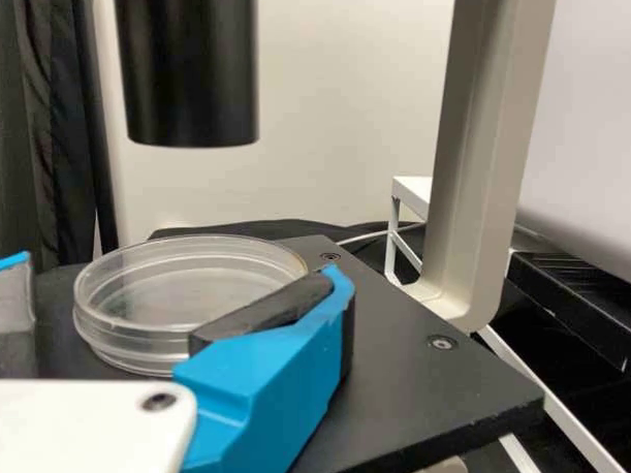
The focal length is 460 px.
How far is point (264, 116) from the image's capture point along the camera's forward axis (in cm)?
95.1

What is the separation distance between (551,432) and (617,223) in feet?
0.66

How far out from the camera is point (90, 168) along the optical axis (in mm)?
859

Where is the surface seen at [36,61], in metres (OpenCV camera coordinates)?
(-0.461, -0.289, 0.766)

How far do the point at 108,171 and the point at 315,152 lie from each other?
16.27 inches

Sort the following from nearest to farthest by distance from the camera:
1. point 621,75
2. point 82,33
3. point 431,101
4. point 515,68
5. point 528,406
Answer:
point 528,406 → point 515,68 → point 621,75 → point 82,33 → point 431,101

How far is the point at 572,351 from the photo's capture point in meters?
0.47

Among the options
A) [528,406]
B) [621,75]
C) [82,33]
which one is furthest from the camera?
[82,33]

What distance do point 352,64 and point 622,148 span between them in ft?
2.39

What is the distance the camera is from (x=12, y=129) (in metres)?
0.70

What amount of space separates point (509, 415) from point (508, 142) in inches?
4.90

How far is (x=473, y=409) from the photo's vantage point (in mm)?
162

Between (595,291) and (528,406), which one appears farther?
(595,291)

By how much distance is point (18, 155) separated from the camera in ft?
2.37

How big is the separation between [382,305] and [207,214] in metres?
0.82

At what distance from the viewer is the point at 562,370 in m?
0.43

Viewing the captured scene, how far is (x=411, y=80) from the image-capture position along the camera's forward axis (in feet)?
3.24

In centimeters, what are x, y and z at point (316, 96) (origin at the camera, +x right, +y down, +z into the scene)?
(0.2, -28.9, 95.9)

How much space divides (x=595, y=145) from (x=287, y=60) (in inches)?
28.07

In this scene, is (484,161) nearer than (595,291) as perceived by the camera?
Yes

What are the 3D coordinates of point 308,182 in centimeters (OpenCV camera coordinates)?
(-1.6, -12.0, 102.4)

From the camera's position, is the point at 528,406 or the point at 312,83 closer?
the point at 528,406

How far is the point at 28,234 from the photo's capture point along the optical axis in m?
0.77
